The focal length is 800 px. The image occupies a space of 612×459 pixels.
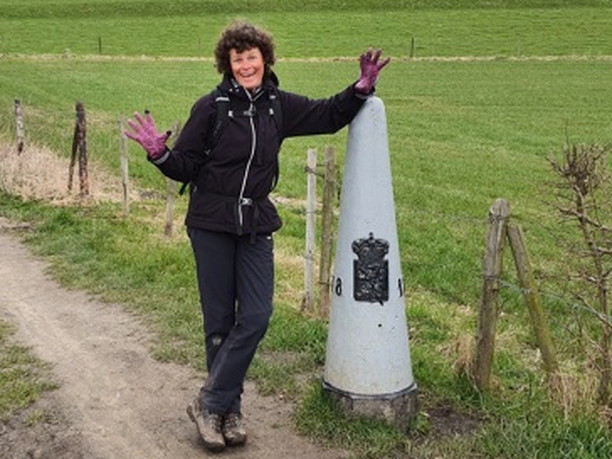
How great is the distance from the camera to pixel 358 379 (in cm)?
452

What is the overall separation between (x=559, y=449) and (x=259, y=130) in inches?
87.2

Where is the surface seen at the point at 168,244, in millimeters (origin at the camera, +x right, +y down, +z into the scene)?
(-1530, 170, 8884)

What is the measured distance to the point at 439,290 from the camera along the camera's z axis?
8.35m

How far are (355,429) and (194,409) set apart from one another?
91 cm

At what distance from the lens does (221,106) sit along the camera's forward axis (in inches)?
160

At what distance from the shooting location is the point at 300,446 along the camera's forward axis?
4424 millimetres

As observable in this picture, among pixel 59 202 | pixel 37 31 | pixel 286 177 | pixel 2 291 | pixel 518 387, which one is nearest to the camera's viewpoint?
pixel 518 387

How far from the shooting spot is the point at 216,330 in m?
4.41

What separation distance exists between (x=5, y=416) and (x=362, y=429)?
2.13 metres

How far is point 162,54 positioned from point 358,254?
154ft

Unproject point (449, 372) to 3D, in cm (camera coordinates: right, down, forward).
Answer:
(90, 91, 525)

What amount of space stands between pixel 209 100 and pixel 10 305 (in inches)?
153

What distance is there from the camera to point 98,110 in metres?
25.3

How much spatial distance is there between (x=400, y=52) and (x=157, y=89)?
2067 cm

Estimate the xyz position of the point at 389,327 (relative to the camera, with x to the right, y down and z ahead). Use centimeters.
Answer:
(45, 54, 453)

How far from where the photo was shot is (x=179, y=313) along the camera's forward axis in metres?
6.64

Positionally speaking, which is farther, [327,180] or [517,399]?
[327,180]

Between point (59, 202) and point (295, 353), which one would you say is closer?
point (295, 353)

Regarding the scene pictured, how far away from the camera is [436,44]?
49.6 m

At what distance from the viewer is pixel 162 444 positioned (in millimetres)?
4441

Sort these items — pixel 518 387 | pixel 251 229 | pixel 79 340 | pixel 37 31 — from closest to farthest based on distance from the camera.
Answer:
pixel 251 229 < pixel 518 387 < pixel 79 340 < pixel 37 31

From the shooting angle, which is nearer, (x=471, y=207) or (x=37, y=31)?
(x=471, y=207)
